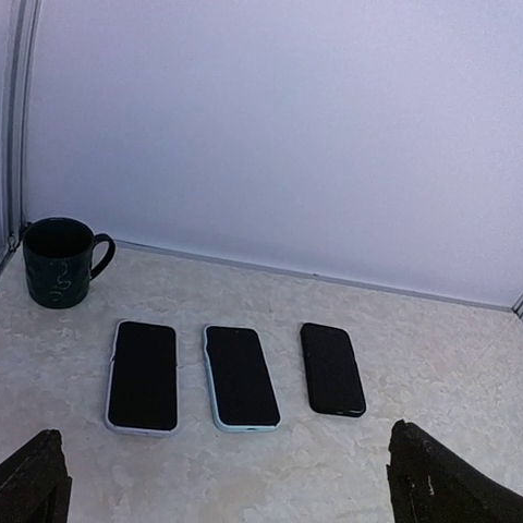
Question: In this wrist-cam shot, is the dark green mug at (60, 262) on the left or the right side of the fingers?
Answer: left

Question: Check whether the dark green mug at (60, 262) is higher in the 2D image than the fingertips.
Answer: yes

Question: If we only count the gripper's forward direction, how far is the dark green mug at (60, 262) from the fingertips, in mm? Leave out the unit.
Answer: 303

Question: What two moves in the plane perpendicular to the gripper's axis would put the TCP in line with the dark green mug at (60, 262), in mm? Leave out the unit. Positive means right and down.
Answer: (-181, 91)

